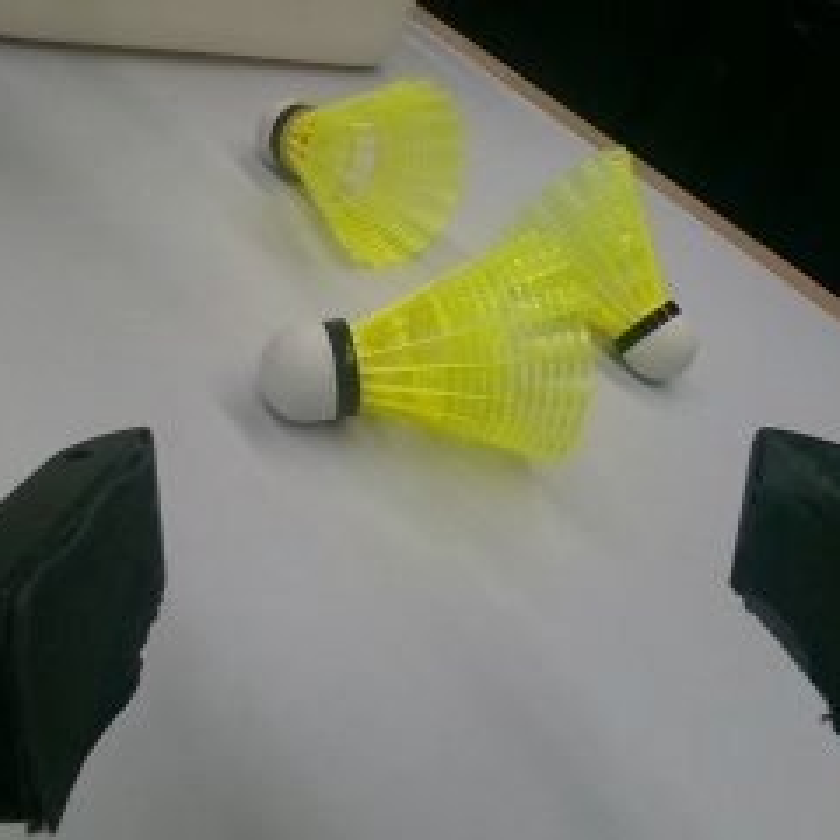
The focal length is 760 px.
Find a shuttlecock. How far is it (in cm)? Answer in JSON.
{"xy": [369, 148], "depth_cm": 27.8}
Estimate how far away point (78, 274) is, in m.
0.223
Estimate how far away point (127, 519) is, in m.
0.085
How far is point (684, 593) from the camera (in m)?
0.212
